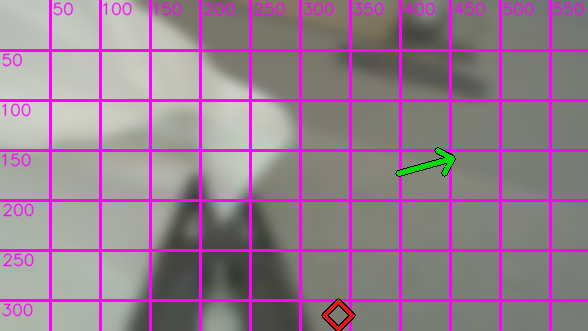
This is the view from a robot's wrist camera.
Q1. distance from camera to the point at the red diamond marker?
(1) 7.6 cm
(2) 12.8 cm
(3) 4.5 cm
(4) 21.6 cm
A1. (4)

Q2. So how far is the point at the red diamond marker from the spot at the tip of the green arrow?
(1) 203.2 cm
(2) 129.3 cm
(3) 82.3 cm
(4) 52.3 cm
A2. (4)

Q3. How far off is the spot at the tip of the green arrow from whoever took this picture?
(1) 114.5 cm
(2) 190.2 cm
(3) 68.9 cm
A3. (3)

